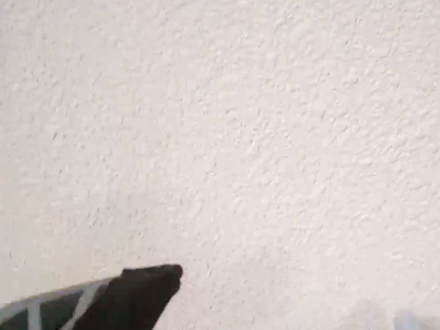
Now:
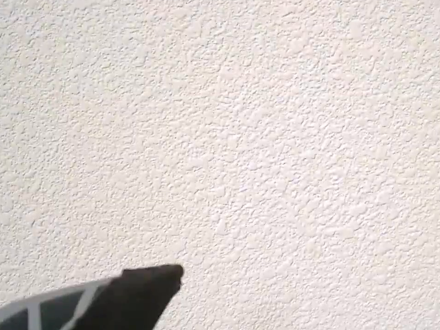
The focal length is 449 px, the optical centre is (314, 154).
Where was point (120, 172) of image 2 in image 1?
[148, 87]
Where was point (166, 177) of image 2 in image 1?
[197, 95]
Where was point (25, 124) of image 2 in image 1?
[47, 31]
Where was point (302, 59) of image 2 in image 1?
out of view
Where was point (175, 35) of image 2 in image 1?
out of view
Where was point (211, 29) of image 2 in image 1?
out of view
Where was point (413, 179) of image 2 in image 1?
out of view
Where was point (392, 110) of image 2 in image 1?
out of view
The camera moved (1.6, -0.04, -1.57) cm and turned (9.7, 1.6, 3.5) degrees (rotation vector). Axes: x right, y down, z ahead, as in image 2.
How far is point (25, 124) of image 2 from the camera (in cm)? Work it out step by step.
Match in image 1: (47, 31)
Lens distortion: too large to triangulate
Estimated depth ≈ 26.6 cm
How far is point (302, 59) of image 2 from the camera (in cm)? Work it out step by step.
Match in image 1: out of view, so can't triangulate
Estimated depth ≈ 28.5 cm
